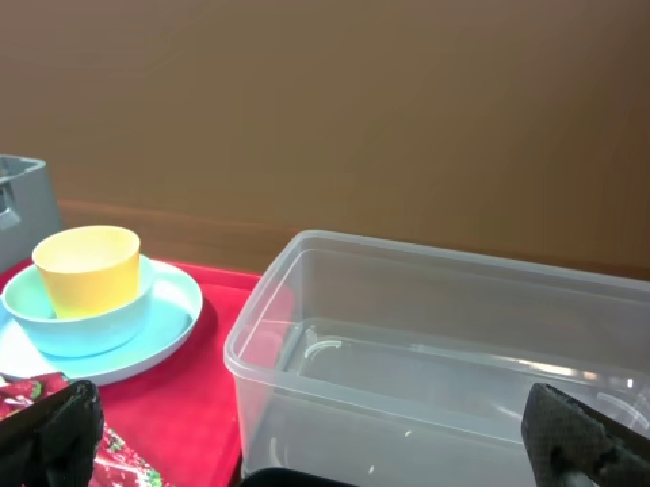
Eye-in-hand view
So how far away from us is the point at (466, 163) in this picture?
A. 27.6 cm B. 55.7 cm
B.
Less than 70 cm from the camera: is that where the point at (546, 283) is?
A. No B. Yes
B.
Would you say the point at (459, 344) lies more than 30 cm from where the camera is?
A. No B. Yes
B.
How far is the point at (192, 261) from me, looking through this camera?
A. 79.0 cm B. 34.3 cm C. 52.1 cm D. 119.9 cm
C.
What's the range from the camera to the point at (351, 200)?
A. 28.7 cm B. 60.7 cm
B.
